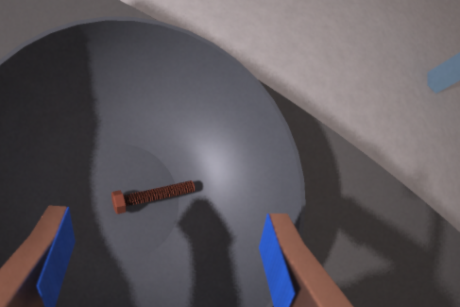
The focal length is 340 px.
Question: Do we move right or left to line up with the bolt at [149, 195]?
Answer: left

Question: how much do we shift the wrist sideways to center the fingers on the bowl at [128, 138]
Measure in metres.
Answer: 0.028m to the left

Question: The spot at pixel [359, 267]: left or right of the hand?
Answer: right

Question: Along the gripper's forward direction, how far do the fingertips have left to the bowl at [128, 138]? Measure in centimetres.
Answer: 9.7cm

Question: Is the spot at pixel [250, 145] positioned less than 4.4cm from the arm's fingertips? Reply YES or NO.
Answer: NO

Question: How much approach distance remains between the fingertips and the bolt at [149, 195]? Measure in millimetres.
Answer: 64mm

